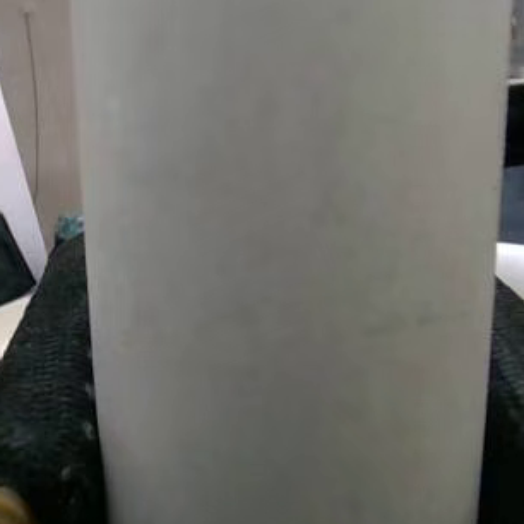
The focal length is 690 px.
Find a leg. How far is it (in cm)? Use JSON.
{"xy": [290, 228], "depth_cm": 5.2}
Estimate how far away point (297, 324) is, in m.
0.053
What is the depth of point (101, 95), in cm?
5.7
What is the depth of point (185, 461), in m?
0.055
